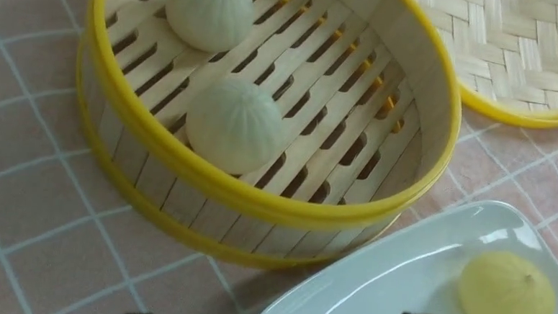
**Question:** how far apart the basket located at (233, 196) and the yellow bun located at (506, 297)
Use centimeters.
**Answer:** 17.2 centimeters

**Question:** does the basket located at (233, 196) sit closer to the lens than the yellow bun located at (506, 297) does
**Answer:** yes

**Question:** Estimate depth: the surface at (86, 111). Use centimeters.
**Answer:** 33.3 centimeters

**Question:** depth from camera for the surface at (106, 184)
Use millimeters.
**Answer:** 335 millimeters

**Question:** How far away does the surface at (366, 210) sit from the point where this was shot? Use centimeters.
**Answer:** 31.4 centimeters

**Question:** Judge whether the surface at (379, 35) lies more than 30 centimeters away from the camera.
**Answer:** yes

